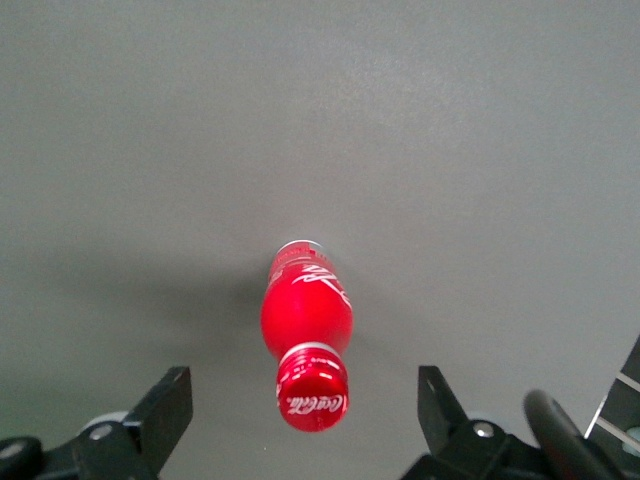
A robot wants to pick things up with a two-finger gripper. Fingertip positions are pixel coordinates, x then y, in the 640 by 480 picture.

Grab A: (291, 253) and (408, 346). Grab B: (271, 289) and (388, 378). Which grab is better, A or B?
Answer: B

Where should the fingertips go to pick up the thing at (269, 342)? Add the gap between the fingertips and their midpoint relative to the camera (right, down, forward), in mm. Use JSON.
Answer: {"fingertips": [[251, 350], [363, 337]], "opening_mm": 49, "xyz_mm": [-7, 45, 169]}

